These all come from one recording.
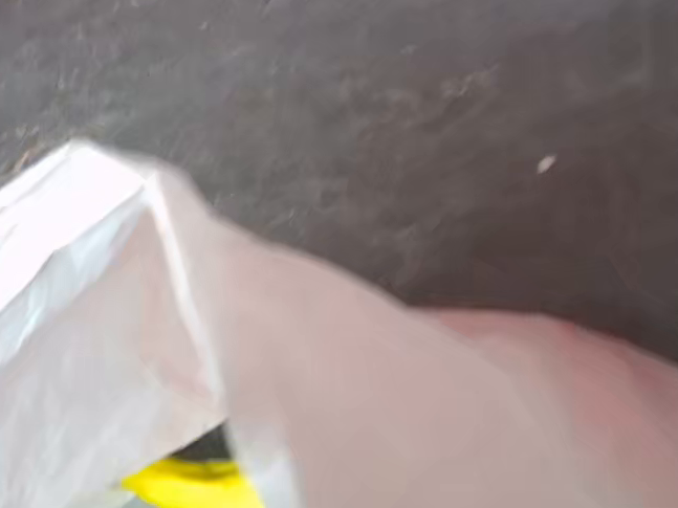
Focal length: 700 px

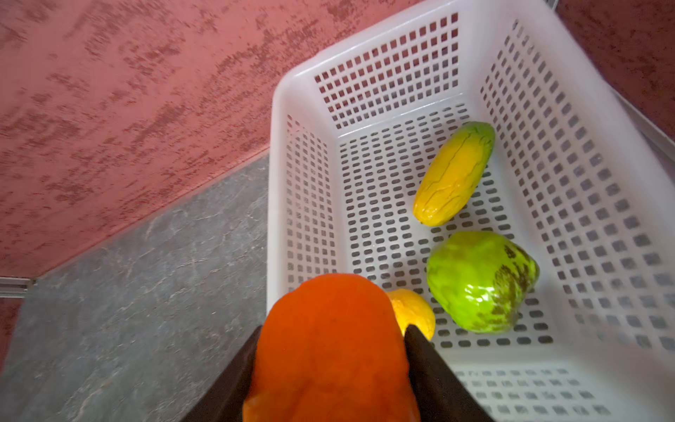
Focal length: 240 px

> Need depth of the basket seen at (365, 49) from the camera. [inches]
10.4
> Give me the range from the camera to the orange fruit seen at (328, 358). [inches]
2.7
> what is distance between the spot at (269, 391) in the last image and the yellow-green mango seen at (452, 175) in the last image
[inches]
8.5
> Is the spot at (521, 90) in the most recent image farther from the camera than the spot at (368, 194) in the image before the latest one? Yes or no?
No
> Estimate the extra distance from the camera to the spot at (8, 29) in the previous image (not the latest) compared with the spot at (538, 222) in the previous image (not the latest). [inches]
7.2
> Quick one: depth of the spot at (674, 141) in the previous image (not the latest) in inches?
15.0
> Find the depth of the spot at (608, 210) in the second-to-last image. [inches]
14.9
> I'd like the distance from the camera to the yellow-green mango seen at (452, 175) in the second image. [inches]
8.7
